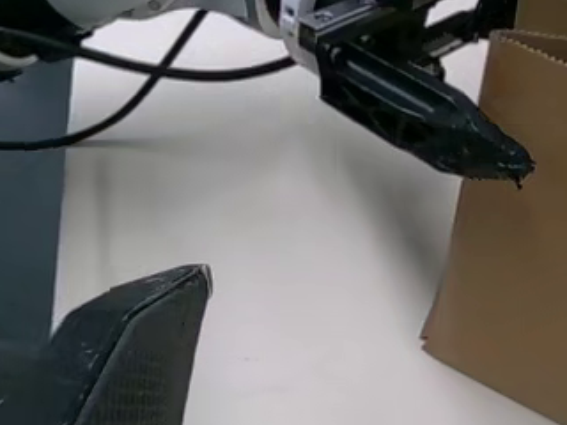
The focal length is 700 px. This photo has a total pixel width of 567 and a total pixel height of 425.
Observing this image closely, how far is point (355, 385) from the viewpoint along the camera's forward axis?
0.942 ft

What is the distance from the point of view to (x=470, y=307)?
10.12 inches

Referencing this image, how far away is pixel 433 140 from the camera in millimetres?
204

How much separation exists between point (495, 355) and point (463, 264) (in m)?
0.044

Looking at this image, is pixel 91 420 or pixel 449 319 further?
pixel 449 319

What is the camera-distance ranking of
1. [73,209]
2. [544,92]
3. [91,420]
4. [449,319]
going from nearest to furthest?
1. [91,420]
2. [544,92]
3. [449,319]
4. [73,209]

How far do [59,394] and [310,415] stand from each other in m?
0.225

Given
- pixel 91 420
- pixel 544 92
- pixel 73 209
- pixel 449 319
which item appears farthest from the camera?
pixel 73 209

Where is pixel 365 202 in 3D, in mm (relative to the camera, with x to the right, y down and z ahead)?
(41, -5, 347)

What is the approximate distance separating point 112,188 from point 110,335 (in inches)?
12.16

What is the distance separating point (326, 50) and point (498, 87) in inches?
2.36

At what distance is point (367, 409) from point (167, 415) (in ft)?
0.679

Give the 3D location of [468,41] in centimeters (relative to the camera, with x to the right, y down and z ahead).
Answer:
(7.9, -7.3, 28.9)

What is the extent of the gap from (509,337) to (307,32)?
0.133m

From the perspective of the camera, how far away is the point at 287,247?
337 mm

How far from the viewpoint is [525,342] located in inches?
9.80

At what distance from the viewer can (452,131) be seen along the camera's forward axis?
19.7cm

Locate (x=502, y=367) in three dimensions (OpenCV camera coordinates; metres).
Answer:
(0.086, 0.061, 0.265)

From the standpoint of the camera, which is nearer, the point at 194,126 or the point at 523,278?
the point at 523,278

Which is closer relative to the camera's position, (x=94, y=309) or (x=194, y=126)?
(x=94, y=309)

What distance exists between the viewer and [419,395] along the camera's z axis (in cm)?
28.1

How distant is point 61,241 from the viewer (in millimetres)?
360

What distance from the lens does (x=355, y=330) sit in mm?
304
